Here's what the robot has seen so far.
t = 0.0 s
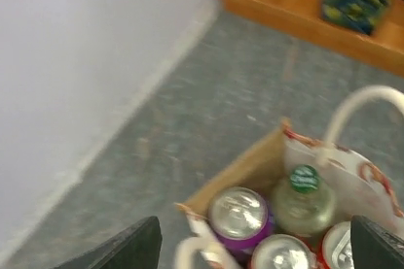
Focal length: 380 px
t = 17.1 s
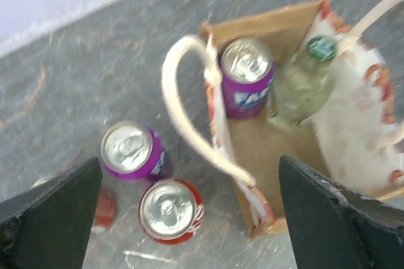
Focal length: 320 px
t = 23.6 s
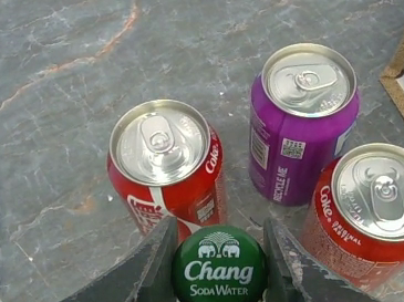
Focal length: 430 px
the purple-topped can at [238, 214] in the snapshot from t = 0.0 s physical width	0.060 m
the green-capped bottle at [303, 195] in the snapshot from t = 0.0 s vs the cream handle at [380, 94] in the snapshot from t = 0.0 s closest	The cream handle
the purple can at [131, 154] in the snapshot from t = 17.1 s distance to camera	0.325 m
